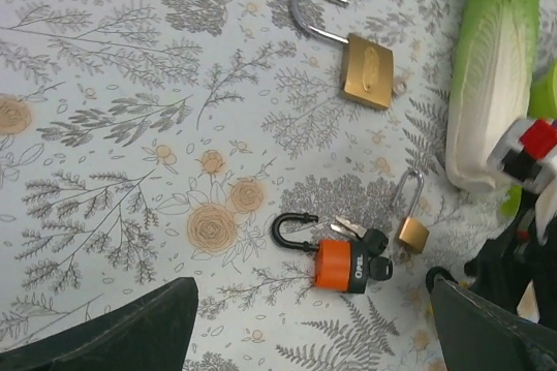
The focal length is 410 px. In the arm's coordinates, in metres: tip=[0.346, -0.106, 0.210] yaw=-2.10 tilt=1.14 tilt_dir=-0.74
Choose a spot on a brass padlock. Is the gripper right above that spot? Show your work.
Brass padlock: pixel (366, 67)
Spot straight below the gripper: (217, 308)
Gap right in the image ≈ 0.122 m
Gap up in the image ≈ 0.231 m
Image right, in the arm's axes = (cos(yaw), sin(yaw)) = (cos(-2.10), sin(-2.10)) = (-0.505, -0.863)
Image up, in the arm's axes = (-sin(yaw), cos(yaw)) = (0.863, -0.505)
Move = gap right × image right + gap up × image up = 0.122 × (-0.505, -0.863) + 0.231 × (0.863, -0.505) = (0.138, -0.222) m
New position = tip + move = (0.346, -0.106) + (0.138, -0.222) = (0.484, -0.328) m
Length of the move = √(0.138² + (-0.222)²) = 0.261 m
Lined up (within 0.02 m)? 0.261 ≥ 0.02, so no
